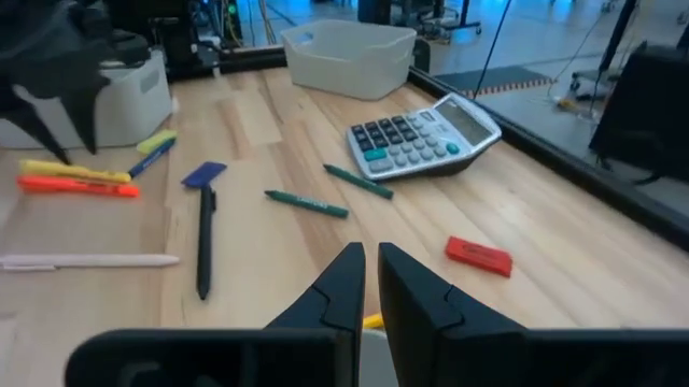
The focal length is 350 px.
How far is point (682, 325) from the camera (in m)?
0.225
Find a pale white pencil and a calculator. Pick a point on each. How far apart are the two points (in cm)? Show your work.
Pale white pencil: at (17, 262), depth: about 27.0 cm
Calculator: at (429, 141), depth: about 37.8 cm
Gap in the image plane: about 36.6 cm
Depth gap = 37.8 - 27.0 = 10.8 cm
Distance = sqrt(gap in the image plane^2 + depth gap^2) = sqrt(36.6^2 + 10.8^2) = 38.2 cm
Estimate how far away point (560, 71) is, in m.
3.514
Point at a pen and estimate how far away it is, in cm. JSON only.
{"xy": [166, 145], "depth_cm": 42.1}
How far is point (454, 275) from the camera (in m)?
0.261
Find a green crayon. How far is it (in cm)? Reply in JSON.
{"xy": [307, 203], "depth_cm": 32.5}
